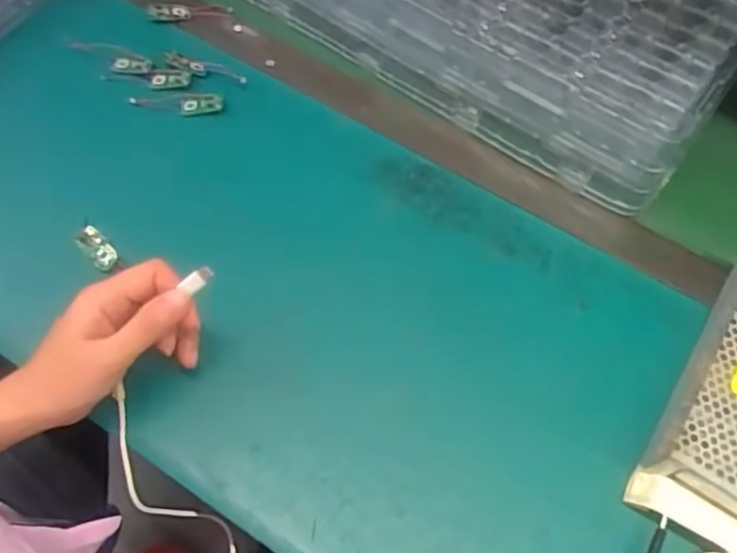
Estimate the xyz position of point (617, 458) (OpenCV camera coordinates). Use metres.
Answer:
(0.160, 0.117, 0.438)

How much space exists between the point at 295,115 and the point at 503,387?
27.6cm

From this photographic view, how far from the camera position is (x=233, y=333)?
0.469m

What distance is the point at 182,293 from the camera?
0.410 meters

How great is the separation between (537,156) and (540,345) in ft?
0.519

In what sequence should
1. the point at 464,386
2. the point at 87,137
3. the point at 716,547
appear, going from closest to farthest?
the point at 716,547 → the point at 464,386 → the point at 87,137

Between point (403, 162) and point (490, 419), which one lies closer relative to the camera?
point (490, 419)

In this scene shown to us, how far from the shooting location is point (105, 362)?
39.7 centimetres

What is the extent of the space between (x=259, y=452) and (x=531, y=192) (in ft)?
0.945

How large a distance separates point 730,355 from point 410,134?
289mm

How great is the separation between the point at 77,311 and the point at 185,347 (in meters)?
0.069

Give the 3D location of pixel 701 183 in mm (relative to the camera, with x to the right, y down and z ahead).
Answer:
(268, -75, 546)

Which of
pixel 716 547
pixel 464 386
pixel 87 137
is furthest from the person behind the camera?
pixel 87 137

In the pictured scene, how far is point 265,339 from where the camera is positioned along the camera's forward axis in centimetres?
46.9

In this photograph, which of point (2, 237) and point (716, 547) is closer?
point (716, 547)

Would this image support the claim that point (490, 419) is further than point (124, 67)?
No

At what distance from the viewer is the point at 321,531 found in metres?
0.410

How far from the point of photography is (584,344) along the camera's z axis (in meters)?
0.479

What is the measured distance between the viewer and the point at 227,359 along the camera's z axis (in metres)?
0.458

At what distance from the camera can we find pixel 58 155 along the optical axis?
529 millimetres

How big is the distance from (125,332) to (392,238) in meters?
0.207

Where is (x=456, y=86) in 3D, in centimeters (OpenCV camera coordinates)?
(7.1, -15.4, 55.1)

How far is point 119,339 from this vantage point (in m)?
0.398
